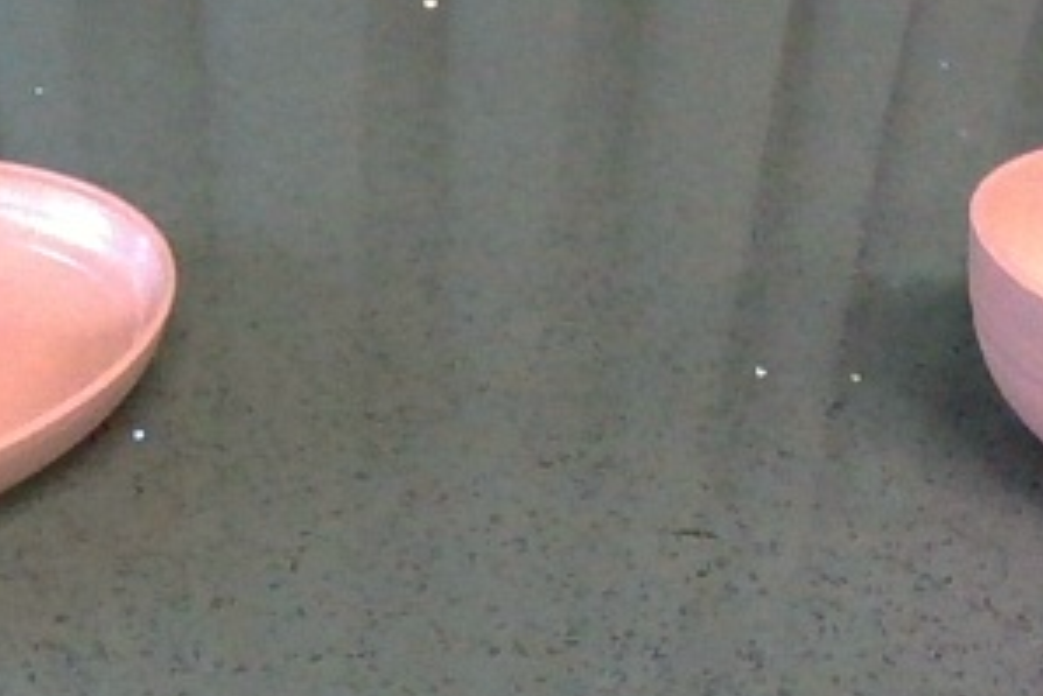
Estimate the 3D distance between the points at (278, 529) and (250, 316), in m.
0.11
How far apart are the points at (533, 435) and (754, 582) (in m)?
0.07
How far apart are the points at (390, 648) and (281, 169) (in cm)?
27.1
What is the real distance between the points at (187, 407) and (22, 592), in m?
0.08
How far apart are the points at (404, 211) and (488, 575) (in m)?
0.20
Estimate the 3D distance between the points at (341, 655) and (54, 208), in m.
0.20
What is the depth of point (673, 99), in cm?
56.4
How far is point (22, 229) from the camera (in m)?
0.41
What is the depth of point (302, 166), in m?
0.51
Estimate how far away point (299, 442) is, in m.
0.35
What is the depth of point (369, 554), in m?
0.31
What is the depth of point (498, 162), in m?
0.51
